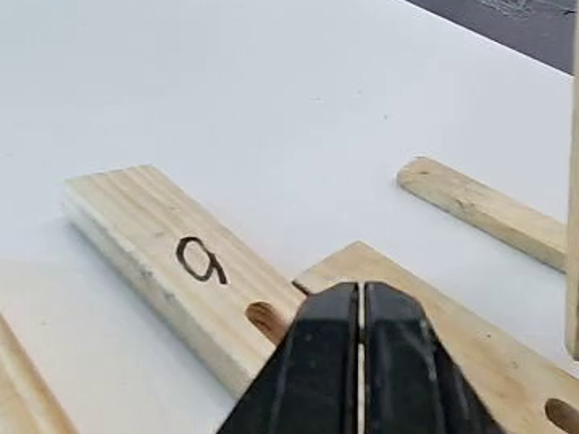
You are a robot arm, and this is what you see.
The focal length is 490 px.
The estimated depth of point <104, 394> from the camera is 16.3 cm.
The estimated depth of point <500, 379> from the camera is 14.4 cm.
The estimated depth of point <41, 341> from the camera is 17.6 cm.
The estimated depth of point <413, 204> from the camera is 25.5 cm.
The estimated depth of point <57, 207> from the camera is 23.0 cm.
The estimated depth of point <100, 225> from the camera is 20.0 cm.
The direct distance between point <104, 394> and point <100, 225> works out to 6.6 cm.
Point <413, 204> and point <165, 236> sit about 13.0 cm from each other.
